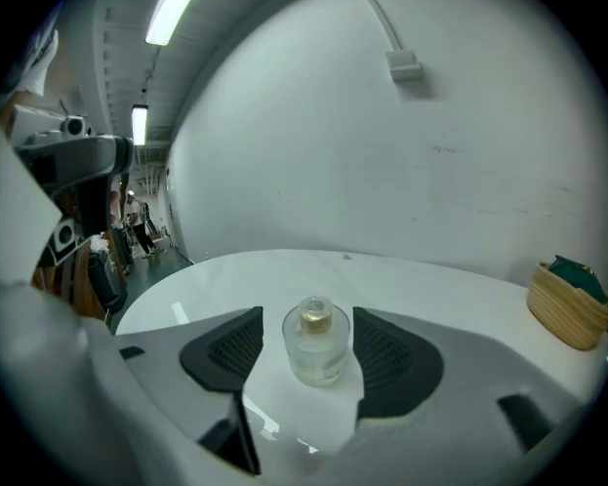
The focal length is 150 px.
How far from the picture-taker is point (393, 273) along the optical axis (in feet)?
1.14

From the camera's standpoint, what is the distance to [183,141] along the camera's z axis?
1.43 meters

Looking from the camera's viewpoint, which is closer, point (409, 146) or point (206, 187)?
point (409, 146)

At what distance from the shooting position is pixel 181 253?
2.98 metres

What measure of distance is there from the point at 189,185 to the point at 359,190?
198.1cm

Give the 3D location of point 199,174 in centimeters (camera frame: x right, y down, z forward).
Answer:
(-105.2, -69.0, 121.6)

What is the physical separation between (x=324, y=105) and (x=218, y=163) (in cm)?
89.7

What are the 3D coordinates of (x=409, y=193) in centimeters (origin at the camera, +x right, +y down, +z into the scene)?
(29.0, -13.4, 34.4)

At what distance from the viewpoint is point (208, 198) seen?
3.873ft

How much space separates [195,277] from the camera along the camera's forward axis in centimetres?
39.6

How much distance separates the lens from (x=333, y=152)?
43.9cm

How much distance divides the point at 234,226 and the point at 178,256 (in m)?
3.37

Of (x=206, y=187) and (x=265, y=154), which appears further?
(x=206, y=187)

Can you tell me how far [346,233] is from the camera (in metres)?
0.49

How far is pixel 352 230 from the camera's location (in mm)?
478

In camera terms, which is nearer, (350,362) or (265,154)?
(350,362)

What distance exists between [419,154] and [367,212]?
8.74 inches
